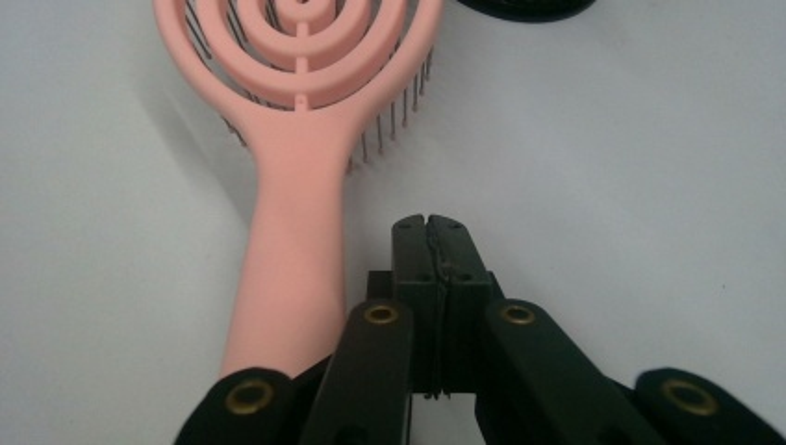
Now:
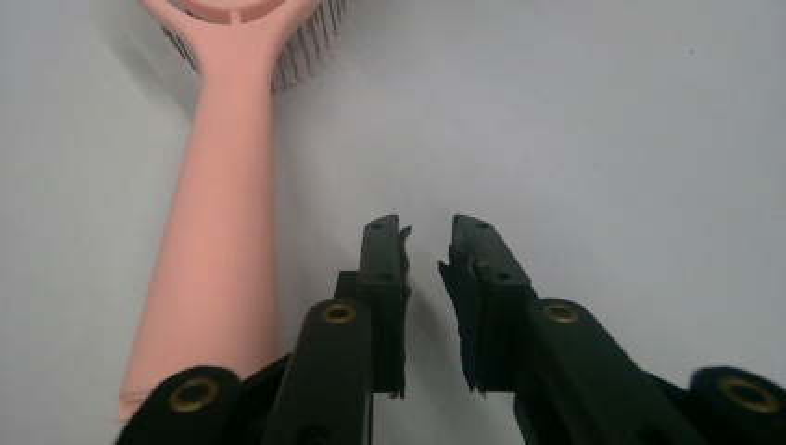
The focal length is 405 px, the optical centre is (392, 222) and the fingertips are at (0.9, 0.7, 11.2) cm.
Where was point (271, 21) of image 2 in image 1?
[348, 108]
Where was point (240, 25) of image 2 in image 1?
[307, 111]
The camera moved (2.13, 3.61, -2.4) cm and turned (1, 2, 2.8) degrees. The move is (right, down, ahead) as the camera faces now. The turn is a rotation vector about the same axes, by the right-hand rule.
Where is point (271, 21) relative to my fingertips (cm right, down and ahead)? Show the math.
Match in image 1: (348, 108)
Lens distortion: small
Without the rotation = (348, 108) rotated by (-1, -2, -2.8) degrees = (329, 118)
Parallax in y = 118 - 21 = 97 px
Pixels from centre = 118 - 222 = -104 px
Depth = (focal length * move down - pixels from centre * move ahead) / parallax = (405 * 3.61 - (-104) * (-2.4)) / 97 = (1462.05 - 249.6) / 97 = 1212.45 / 97 = 12.5 cm
Right of the camera = (x - centre x) * depth / focal length = (271 - 392) * 12.5 / 405 = -3.7 cm
Down from the camera = (y - centre y) * depth / focal length = (21 - 222) * 12.5 / 405 = -6.2 cm
From the fingertips = (right, down, depth) - fingertips = (-3.7, -6.2, 12.5) - (0.9, 0.7, 11.2) = (-4.6, -6.9, 1.3) cm
Between the fingers? no
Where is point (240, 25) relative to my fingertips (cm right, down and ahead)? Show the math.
Match in image 1: (307, 111)
Lens distortion: small
Without the rotation = (307, 111) rotated by (-1, -2, -2.8) degrees = (287, 122)
Parallax in y = 122 - 25 = 97 px
Pixels from centre = 122 - 222 = -100 px
Depth = (focal length * move down - pixels from centre * move ahead) / parallax = (405 * 3.61 - (-100) * (-2.4)) / 97 = (1462.05 - 240) / 97 = 1222.05 / 97 = 12.6 cm
Right of the camera = (x - centre x) * depth / focal length = (240 - 392) * 12.6 / 405 = -4.7 cm
Down from the camera = (y - centre y) * depth / focal length = (25 - 222) * 12.6 / 405 = -6.1 cm
From the fingertips = (right, down, depth) - fingertips = (-4.7, -6.1, 12.6) - (0.9, 0.7, 11.2) = (-5.6, -6.8, 1.4) cm
Between the fingers? no
